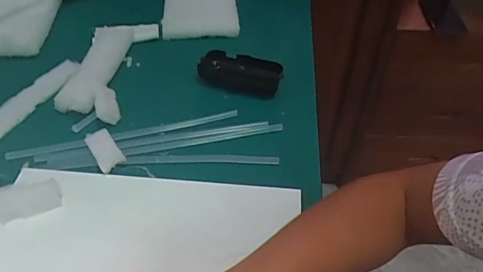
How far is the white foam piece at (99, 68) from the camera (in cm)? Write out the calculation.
Edge pixels: (153, 24), (106, 123)
Actual size ≈ 15.1 cm
Size in pixels = sqrt((153 - 106)^2 + (123 - 24)^2) = 110 px
Focal length ≈ 420 px
Distance from the camera = focal length * actual size / size in pixels = 420 * 15.1 / 110 = 57.7 cm
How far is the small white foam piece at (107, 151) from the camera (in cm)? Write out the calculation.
Edge pixels: (87, 134), (111, 170)
Actual size ≈ 4.8 cm
Size in pixels = sqrt((111 - 87)^2 + (170 - 134)^2) = 43 px
Distance from the camera = focal length * actual size / size in pixels = 420 * 4.8 / 43 = 46.9 cm
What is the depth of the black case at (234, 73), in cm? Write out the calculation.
Edge pixels: (197, 65), (279, 82)
Actual size ≈ 11.5 cm
Size in pixels = sqrt((279 - 197)^2 + (82 - 65)^2) = 84 px
Distance from the camera = focal length * actual size / size in pixels = 420 * 11.5 / 84 = 57.5 cm
